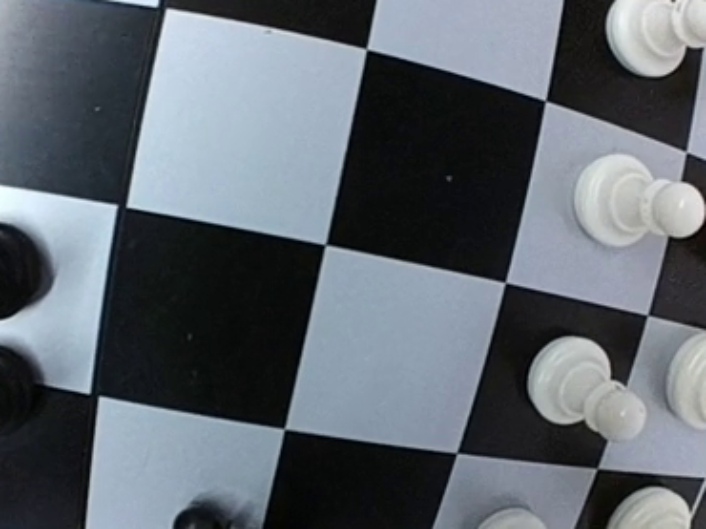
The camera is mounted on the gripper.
camera-to-point at (485, 304) distance: 11.0 cm.
sensor-to-point at (178, 491) distance: 10.5 cm.
straight-line distance the point at (111, 272) to the point at (609, 102): 8.9 cm.
the point at (149, 291) distance to camera: 9.9 cm.
the point at (149, 291) ↔ the point at (485, 304) distance: 5.5 cm.
camera-to-point at (609, 102) distance: 10.8 cm.
camera range to the point at (247, 449): 10.6 cm.
depth of the point at (111, 272): 9.8 cm.
